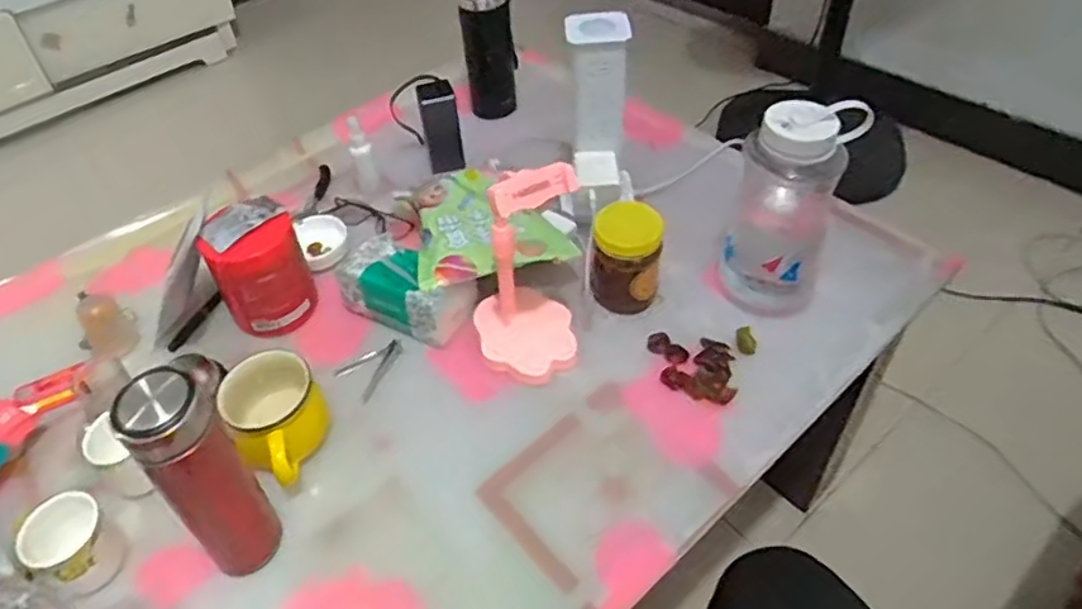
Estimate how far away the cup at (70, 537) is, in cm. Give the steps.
Endpoints: (38, 504), (101, 588)
Physical size ≈ 9.3 cm
Size in the image = √((101 − 38)² + (588 − 504)²) = 105 px
Focal length ≈ 700 px
Distance = focal length × physical size / size in the image = 700 × 9.3 / 105 = 62.0 cm
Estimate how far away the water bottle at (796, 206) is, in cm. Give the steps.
Endpoints: (818, 101), (744, 308)
Physical size ≈ 23.7 cm
Size in the image = √((818 − 744)² + (308 − 101)²) = 220 px
Distance = focal length × physical size / size in the image = 700 × 23.7 / 220 = 75.4 cm
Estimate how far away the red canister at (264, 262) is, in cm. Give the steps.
Endpoints: (231, 205), (292, 331)
Physical size ≈ 16.1 cm
Size in the image = √((292 − 231)² + (331 − 205)²) = 140 px
Distance = focal length × physical size / size in the image = 700 × 16.1 / 140 = 80.5 cm
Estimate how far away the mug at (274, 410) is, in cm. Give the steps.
Endpoints: (235, 365), (298, 483)
Physical size ≈ 13.1 cm
Size in the image = √((298 − 235)² + (483 − 365)²) = 134 px
Distance = focal length × physical size / size in the image = 700 × 13.1 / 134 = 68.4 cm
